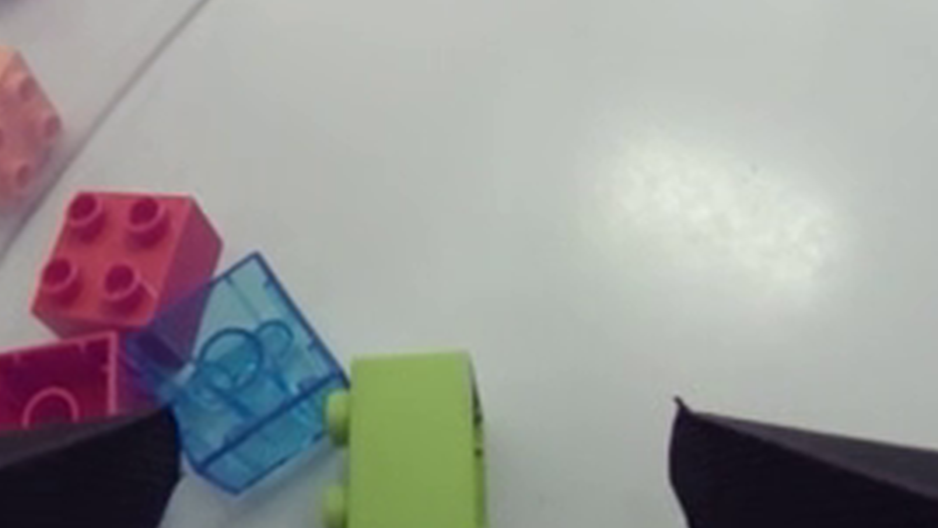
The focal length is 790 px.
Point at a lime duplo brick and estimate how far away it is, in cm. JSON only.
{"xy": [411, 477], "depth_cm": 11.4}
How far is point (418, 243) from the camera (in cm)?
17.2
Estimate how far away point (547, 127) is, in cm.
18.4
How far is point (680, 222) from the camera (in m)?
0.165
